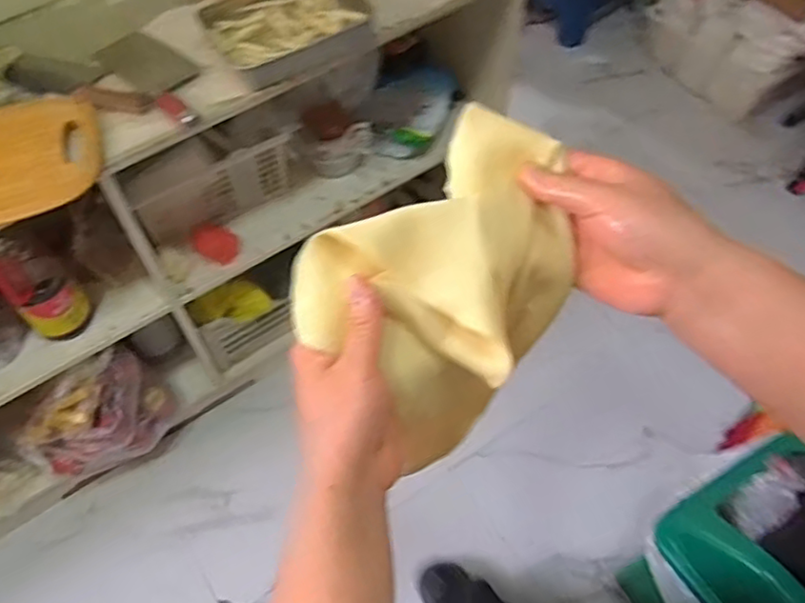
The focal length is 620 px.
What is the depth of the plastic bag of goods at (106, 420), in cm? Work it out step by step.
Edge pixels: (150, 367), (52, 473)
Physical span ≈ 28.1 cm
Span in pixels = √((150 - 52)² + (473 - 367)²) = 144 px
Depth = focal length · physical span / span in pixels = 620 · 28.1 / 144 = 121.0 cm
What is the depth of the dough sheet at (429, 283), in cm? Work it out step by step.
Edge pixels: (310, 349), (556, 140)
Physical span ≈ 20.3 cm
Span in pixels = √((556 - 310)² + (349 - 140)²) = 323 px
Depth = focal length · physical span / span in pixels = 620 · 20.3 / 323 = 39.0 cm
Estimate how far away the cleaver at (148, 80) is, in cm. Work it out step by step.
Edge pixels: (98, 51), (197, 121)
Physical span ≈ 18.3 cm
Span in pixels = √((197 - 98)² + (121 - 51)²) = 121 px
Depth = focal length · physical span / span in pixels = 620 · 18.3 / 121 = 93.8 cm
